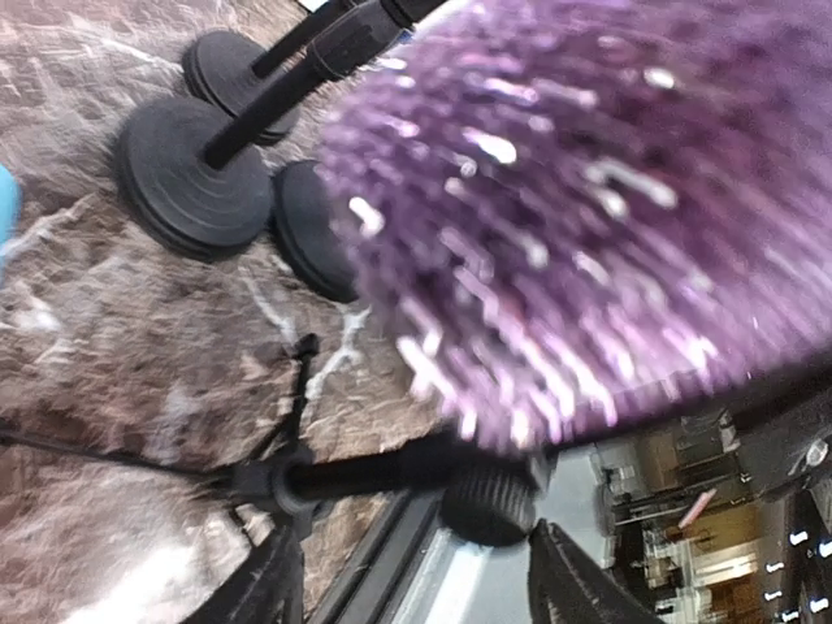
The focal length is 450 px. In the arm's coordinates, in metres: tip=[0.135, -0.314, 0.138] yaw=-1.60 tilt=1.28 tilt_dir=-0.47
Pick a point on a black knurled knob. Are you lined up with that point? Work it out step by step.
Black knurled knob: pixel (486, 507)
Going straight down, the gripper lands at: (415, 549)
Error right in the picture: about 0.000 m
Error up in the picture: about 0.007 m
Picture right, in the arm's axes = (cos(yaw), sin(yaw)) = (cos(-1.60), sin(-1.60)) = (-0.029, -1.000)
Picture up, in the arm's axes = (-sin(yaw), cos(yaw)) = (1.000, -0.029)
Move = error right * picture right + error up * picture up = 0.000 * (-0.029, -1.000) + 0.007 * (1.000, -0.029) = (0.007, 0.000) m
Goal = tip + move = (0.135, -0.314) + (0.007, 0.000) = (0.142, -0.314) m
Length of the move = sqrt(0.007^2 + 0.000^2) = 0.007 m
Lined up (within 0.02 m)? 0.007 < 0.02, so yes
